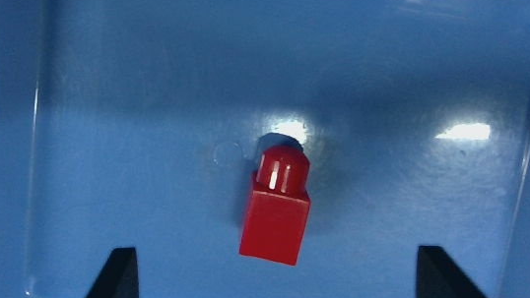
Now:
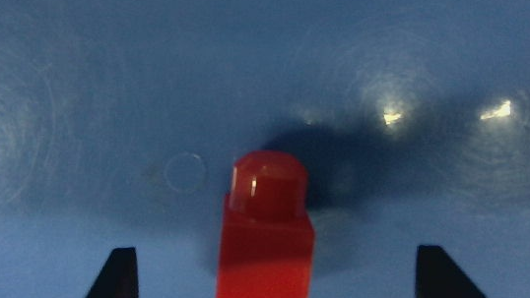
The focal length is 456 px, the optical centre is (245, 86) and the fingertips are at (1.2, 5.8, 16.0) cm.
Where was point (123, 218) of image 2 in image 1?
[182, 180]
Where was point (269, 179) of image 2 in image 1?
[285, 164]
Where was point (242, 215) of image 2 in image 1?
[265, 186]
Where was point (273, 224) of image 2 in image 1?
[285, 194]
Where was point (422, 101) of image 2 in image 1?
[391, 124]
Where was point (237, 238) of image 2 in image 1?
[260, 201]
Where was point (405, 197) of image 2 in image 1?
[374, 188]
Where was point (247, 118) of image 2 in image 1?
[273, 122]
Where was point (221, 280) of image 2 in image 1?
[246, 227]
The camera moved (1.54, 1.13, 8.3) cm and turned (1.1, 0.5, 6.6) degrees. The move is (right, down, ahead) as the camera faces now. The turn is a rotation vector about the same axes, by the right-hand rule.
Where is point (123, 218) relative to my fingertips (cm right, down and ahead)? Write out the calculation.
In image 1: (182, 180)
Lens distortion: small
With the camera's turn undone = (182, 180) rotated by (-1.1, -0.5, -6.6) degrees = (189, 196)
Parallax in x = 189 - 123 = 66 px
Pixels from centre = 189 - 245 = -56 px
Depth = (focal length * move right - pixels from centre * move ahead) / parallax = (456 * 1.54 - (-56) * 8.3) / 66 = (702.24 - (-464.8)) / 66 = 1167.04 / 66 = 17.7 cm
Right of the camera = (x - centre x) * depth / focal length = (123 - 245) * 17.7 / 456 = -4.7 cm
Down from the camera = (y - centre y) * depth / focal length = (218 - 86) * 17.7 / 456 = 5.1 cm
From the fingertips = (right, down, depth) - fingertips = (-4.7, 5.1, 17.7) - (1.2, 5.8, 16.0) = (-5.9, -0.7, 1.7) cm
Between the fingers? no
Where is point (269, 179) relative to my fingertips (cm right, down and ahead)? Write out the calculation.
In image 1: (285, 164)
Lens distortion: small
With the camera's turn undone = (285, 164) rotated by (-1.1, -0.5, -6.6) degrees = (290, 168)
Parallax in x = 290 - 269 = 21 px
Pixels from centre = 290 - 245 = 45 px
Depth = (focal length * move right - pixels from centre * move ahead) / parallax = (456 * 1.54 - 45 * 8.3) / 21 = (702.24 - 373.5) / 21 = 328.74 / 21 = 15.7 cm
Right of the camera = (x - centre x) * depth / focal length = (269 - 245) * 15.7 / 456 = 0.8 cm
Down from the camera = (y - centre y) * depth / focal length = (179 - 86) * 15.7 / 456 = 3.2 cm
From the fingertips = (right, down, depth) - fingertips = (0.8, 3.2, 15.7) - (1.2, 5.8, 16.0) = (-0.4, -2.6, -0.3) cm
Between the fingers? no
